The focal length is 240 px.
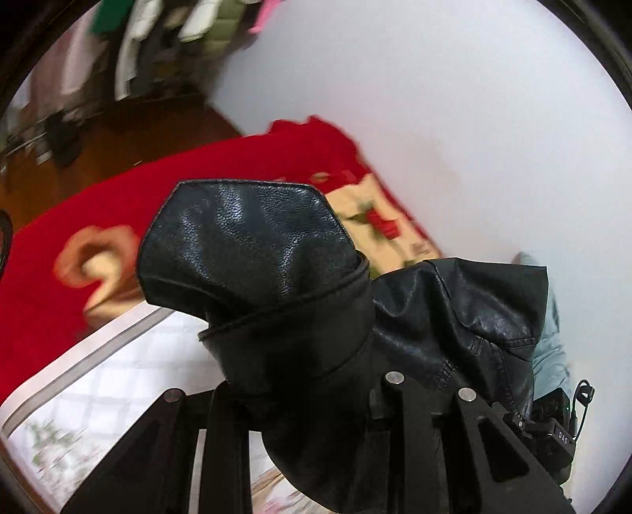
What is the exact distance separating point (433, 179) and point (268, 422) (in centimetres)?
102.9

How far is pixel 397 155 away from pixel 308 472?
1.055 m

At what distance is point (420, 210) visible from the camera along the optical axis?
3.200 ft

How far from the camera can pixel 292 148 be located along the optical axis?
676mm

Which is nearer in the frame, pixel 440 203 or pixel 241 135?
pixel 440 203

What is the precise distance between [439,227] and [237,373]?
1.069 m

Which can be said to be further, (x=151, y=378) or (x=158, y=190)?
(x=158, y=190)

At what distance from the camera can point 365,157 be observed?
38.86 inches

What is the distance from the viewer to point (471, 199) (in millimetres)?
833

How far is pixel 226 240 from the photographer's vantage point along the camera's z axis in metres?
0.062

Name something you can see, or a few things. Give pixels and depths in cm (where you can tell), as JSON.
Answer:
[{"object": "rack", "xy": [166, 43]}, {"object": "black leather jacket", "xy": [252, 253], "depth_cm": 6.4}, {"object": "red blanket", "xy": [166, 182], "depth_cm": 37.6}, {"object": "white quilted cover", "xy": [130, 379], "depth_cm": 22.1}]

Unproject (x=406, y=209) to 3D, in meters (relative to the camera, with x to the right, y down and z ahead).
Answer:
(0.370, -0.255, 1.008)

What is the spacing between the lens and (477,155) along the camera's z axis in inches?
28.71

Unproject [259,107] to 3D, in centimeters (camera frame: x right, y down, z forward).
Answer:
(-34.9, -88.5, 109.6)

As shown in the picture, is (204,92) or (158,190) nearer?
(158,190)

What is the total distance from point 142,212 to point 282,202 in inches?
15.92

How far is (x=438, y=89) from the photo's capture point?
2.199 feet

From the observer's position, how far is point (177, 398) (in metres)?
0.067
